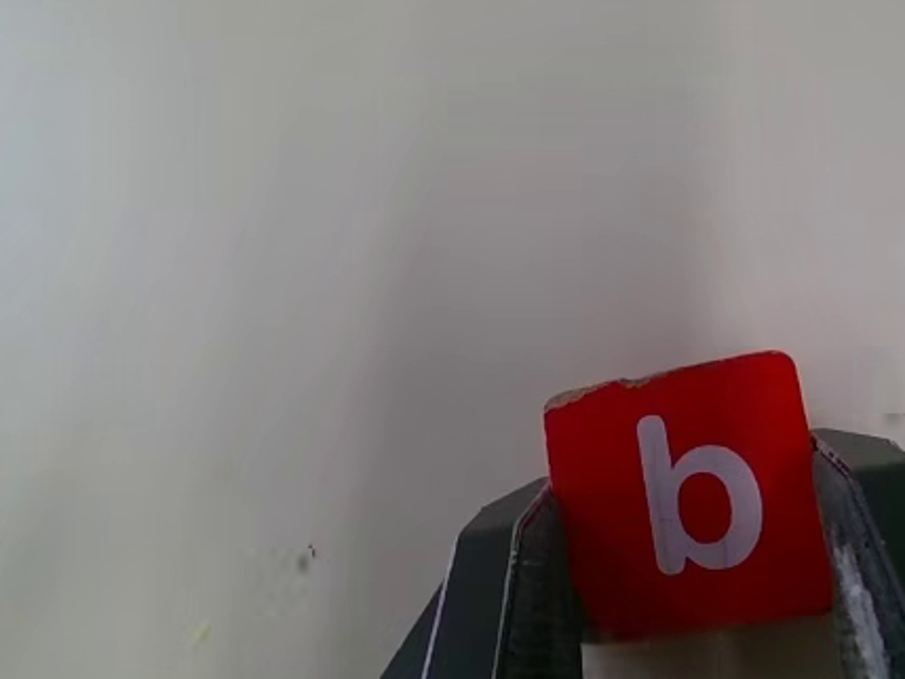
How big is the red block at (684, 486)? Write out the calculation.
Physical size ≈ 3.1 cm
Edge pixels: (669, 372), (705, 629)
Size in the image = √((705 - 669)² + (629 - 372)²) = 260 px
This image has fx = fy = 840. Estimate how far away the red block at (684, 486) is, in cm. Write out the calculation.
Distance = focal length · physical size / size in the image = 840 · 3.1 / 260 = 10.0 cm
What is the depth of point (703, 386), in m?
0.100
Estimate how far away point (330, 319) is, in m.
0.137
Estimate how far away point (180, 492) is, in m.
0.132
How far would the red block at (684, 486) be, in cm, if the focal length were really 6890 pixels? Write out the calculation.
Distance = focal length · physical size / size in the image = 6890 · 3.1 / 260 = 82.2 cm
